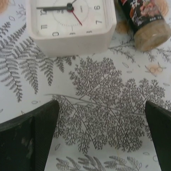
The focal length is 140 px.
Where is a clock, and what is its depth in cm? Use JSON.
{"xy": [71, 25], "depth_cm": 14.3}
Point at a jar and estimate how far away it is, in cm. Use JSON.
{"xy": [148, 21], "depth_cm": 14.0}
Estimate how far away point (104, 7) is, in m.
0.14
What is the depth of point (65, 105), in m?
0.15
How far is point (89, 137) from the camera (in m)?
0.15
